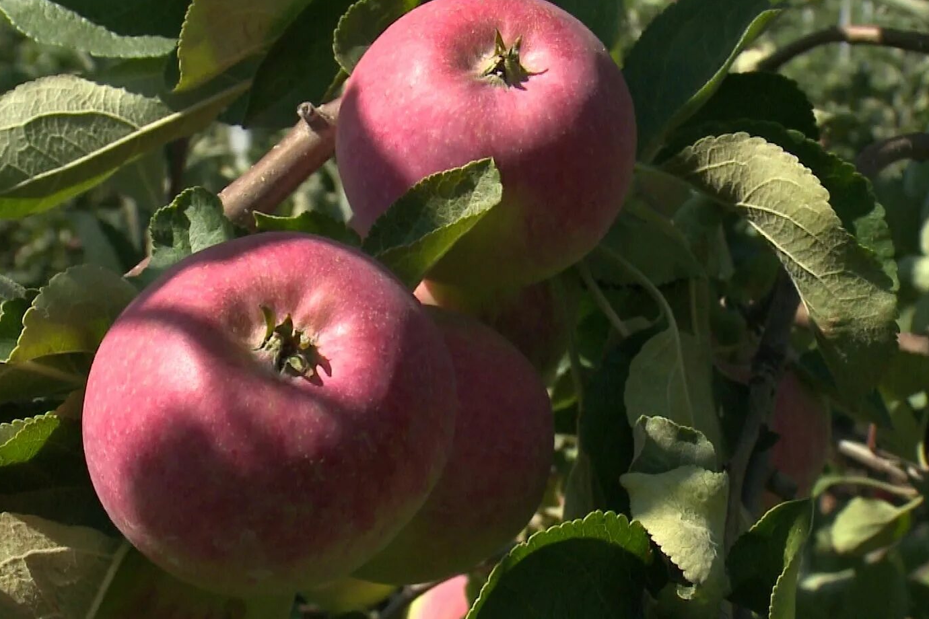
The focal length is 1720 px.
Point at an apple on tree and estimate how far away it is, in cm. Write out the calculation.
Pixel: (268, 412)
Endpoints: (110, 516), (427, 316)
Span in pixels = √((427 - 110)² + (516 - 316)²) = 375 px
True span ≈ 7.0 cm
Depth = focal length · true span / span in pixels = 1720 · 7.0 / 375 = 32.1 cm
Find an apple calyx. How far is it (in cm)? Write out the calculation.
Pixel: (288, 347)
Endpoints: (262, 306), (312, 377)
Span in pixels = √((312 - 262)² + (377 - 306)²) = 87 px
True span ≈ 1.6 cm
Depth = focal length · true span / span in pixels = 1720 · 1.6 / 87 = 31.6 cm
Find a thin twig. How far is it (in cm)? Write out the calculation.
Pixel: (761, 393)
Endpoints: (729, 540), (788, 276)
Span in pixels = √((788 - 729)² + (540 - 276)²) = 271 px
True span ≈ 6.8 cm
Depth = focal length · true span / span in pixels = 1720 · 6.8 / 271 = 43.2 cm
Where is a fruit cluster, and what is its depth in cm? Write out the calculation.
Pixel: (349, 355)
Endpoints: (188, 580), (592, 33)
Span in pixels = √((592 - 188)² + (580 - 33)²) = 680 px
True span ≈ 13.3 cm
Depth = focal length · true span / span in pixels = 1720 · 13.3 / 680 = 33.6 cm
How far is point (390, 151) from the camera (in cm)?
37.4
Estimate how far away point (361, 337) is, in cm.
32.4
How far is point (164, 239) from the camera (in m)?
0.371
